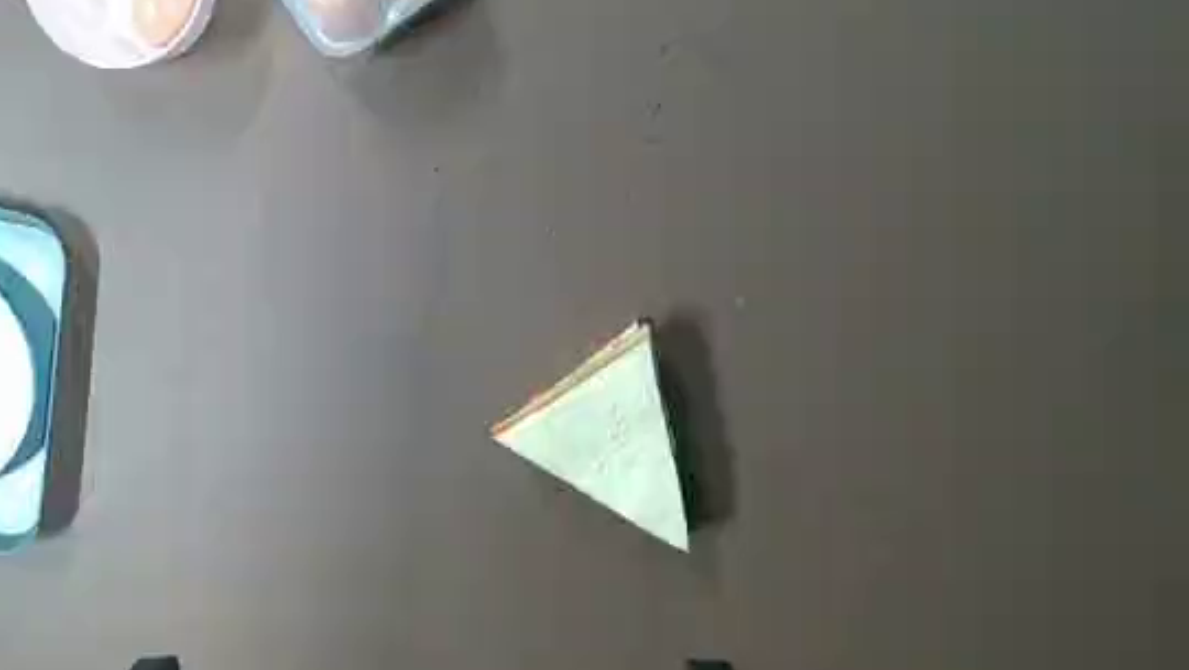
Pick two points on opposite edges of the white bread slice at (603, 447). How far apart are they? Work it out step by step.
Real span ≈ 9.0 cm
Opposite edges: (529, 462), (669, 435)
Apparent span = √((669 - 529)² + (462 - 435)²) = 143 px
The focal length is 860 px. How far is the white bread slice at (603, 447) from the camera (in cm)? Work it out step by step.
Depth = focal length · real span / apparent span = 860 · 9.0 / 143 = 54.1 cm
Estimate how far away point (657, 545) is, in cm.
59.7
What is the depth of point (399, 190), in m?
0.568
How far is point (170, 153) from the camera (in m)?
0.576
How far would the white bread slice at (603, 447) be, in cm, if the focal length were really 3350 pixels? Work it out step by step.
Depth = focal length · real span / apparent span = 3350 · 9.0 / 143 = 210.8 cm
